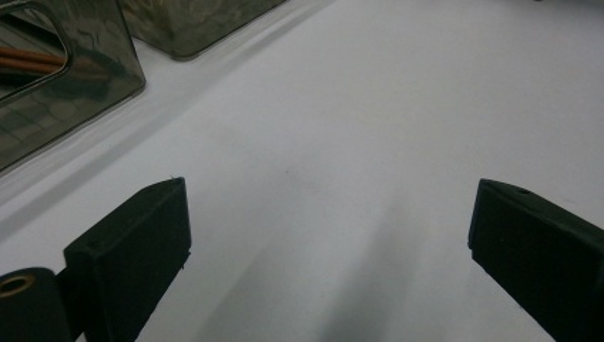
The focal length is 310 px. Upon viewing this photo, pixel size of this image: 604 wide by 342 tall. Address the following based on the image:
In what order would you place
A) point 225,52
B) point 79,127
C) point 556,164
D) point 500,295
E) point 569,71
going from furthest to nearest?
1. point 569,71
2. point 225,52
3. point 556,164
4. point 79,127
5. point 500,295

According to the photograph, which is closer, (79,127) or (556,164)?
(79,127)

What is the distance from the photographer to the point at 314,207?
0.15m

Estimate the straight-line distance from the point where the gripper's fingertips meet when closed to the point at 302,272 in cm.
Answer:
3.9

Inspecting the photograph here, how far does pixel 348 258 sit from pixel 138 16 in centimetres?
19.5

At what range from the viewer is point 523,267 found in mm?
72

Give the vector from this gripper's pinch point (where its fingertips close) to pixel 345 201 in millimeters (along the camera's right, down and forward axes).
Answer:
(12, 8, 39)

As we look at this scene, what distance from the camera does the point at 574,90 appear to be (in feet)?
0.77

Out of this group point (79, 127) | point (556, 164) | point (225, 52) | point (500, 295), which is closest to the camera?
point (500, 295)

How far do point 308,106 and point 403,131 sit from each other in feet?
0.20

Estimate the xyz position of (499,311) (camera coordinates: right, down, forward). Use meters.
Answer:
(0.082, 0.058, 0.127)

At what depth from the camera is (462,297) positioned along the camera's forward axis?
0.13 meters

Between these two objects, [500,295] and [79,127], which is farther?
[79,127]

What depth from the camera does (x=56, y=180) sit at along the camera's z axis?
0.14m

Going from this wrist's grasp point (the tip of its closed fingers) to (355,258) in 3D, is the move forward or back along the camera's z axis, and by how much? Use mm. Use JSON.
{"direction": "forward", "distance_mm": 22}

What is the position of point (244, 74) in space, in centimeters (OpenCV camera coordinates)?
(-3.8, -6.4, 20.5)

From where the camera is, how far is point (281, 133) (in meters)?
0.18

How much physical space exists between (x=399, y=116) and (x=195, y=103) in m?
0.13

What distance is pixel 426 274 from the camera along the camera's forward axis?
13.4 cm

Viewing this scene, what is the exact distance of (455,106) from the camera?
20.8 cm

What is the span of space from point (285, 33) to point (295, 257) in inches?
7.14

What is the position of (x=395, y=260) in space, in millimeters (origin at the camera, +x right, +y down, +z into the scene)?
(41, 39, 136)

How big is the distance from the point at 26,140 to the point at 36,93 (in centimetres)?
2.4

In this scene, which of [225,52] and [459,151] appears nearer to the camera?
[459,151]

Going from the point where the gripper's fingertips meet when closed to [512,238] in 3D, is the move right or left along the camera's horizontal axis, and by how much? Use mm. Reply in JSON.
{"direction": "right", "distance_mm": 42}

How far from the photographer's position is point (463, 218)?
15.3 cm

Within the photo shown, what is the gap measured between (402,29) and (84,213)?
265 millimetres
